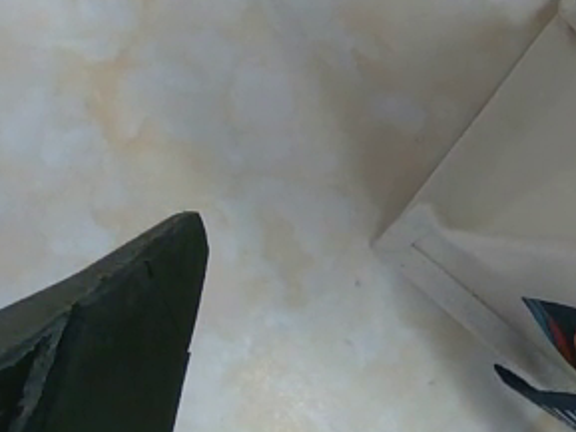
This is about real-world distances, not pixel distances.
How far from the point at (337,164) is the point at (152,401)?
7.7in
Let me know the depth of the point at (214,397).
12.0in
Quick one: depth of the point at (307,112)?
12.2in
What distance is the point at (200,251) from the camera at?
6.0in
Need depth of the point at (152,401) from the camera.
5.0in
